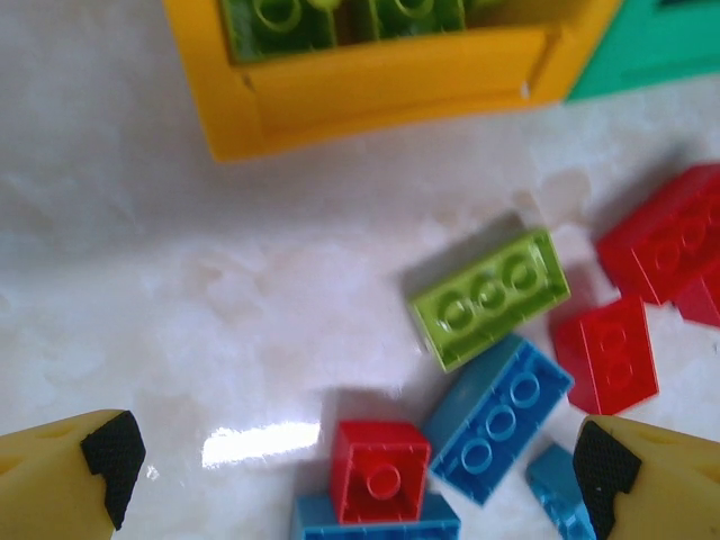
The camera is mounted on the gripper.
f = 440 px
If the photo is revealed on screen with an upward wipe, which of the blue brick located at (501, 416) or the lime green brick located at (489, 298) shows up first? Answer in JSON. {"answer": "the blue brick"}
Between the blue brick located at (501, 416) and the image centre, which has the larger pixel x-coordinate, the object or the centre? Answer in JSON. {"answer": "the object"}
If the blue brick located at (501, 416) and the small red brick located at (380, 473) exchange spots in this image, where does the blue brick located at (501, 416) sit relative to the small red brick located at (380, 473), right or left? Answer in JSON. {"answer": "left"}
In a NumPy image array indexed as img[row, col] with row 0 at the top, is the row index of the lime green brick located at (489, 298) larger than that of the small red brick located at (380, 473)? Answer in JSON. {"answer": "no"}
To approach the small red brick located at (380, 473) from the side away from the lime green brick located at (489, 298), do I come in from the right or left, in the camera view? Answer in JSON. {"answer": "left"}
